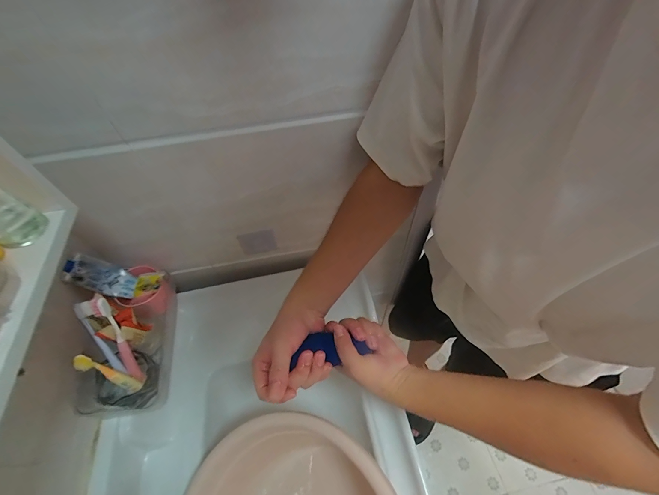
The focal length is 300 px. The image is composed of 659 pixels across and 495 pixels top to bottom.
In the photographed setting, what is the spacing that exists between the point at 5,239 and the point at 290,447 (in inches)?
19.81

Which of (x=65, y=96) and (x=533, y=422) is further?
(x=65, y=96)

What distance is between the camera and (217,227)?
1.786ft

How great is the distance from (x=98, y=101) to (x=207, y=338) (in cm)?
42.4

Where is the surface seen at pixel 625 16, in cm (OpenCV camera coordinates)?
(16.2, -12.7, 16.5)

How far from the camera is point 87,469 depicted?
43.7 centimetres

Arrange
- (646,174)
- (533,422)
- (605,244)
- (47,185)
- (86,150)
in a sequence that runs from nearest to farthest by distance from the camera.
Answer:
(646,174), (605,244), (533,422), (47,185), (86,150)

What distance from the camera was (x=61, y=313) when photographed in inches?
17.41

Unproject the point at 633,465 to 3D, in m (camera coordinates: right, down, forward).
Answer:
(0.249, 0.178, 0.245)

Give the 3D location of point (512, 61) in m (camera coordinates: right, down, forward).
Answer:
(0.133, -0.136, 0.219)

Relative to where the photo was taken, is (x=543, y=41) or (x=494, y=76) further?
(x=494, y=76)

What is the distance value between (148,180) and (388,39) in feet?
1.226

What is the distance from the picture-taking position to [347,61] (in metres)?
0.350

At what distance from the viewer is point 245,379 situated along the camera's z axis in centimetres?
58.8

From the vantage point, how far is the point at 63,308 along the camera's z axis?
17.49 inches

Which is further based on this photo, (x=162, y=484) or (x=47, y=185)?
(x=162, y=484)

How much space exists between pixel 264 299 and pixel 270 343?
262 mm

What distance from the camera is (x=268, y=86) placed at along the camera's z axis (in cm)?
35.8

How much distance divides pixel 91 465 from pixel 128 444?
4.7cm

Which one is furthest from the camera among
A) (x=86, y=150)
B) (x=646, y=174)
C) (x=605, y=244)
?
(x=86, y=150)

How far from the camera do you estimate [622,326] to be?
0.261m

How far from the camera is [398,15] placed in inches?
12.42

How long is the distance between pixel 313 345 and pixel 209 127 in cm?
30.9
